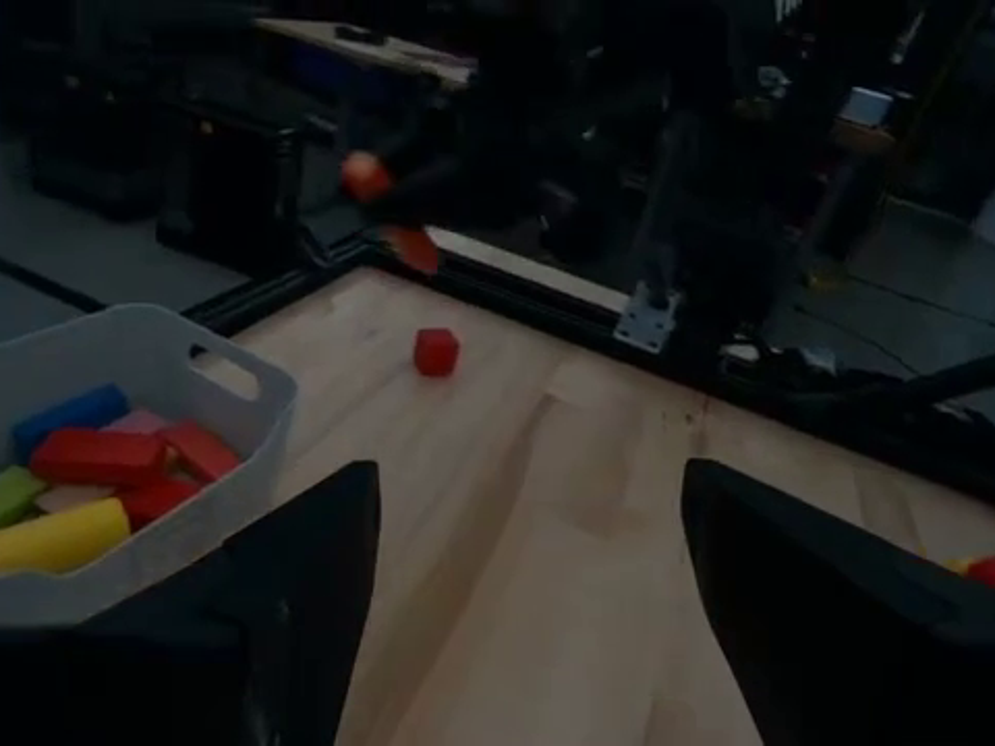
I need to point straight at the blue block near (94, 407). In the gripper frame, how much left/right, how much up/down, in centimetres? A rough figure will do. 24 centimetres to the left; 10 centimetres down.
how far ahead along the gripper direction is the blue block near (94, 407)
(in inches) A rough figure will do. Roughly 11 inches.
